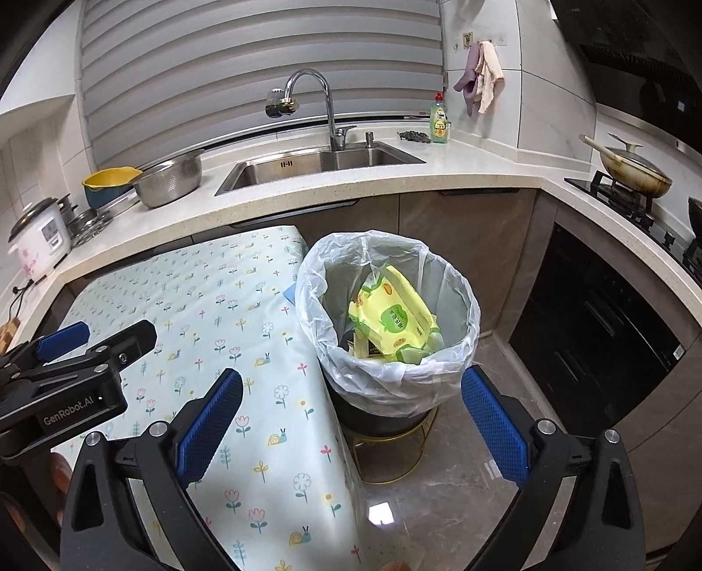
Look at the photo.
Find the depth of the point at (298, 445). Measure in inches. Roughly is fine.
Estimated at 9 in.
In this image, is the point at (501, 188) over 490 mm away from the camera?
yes
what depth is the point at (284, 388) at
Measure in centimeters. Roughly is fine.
Roughly 27 cm from the viewpoint.
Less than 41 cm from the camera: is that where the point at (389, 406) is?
yes
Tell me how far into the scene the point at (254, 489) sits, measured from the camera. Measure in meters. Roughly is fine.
Around 0.18 m.
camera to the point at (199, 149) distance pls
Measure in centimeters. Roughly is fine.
Its depth is about 89 cm.
